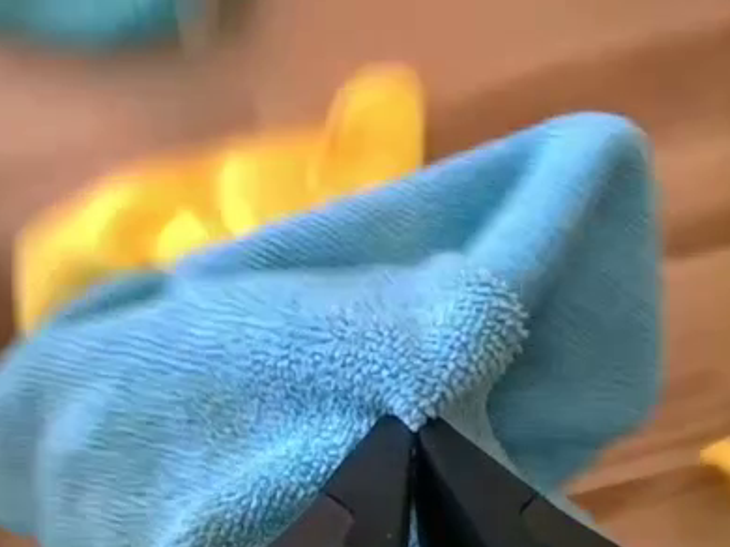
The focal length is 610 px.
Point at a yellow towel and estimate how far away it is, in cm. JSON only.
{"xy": [197, 197], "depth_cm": 22.5}
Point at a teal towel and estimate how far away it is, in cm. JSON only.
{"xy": [435, 375], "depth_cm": 10.4}
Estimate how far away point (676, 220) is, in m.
0.25
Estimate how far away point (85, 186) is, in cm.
24.2
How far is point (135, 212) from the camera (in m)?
0.22
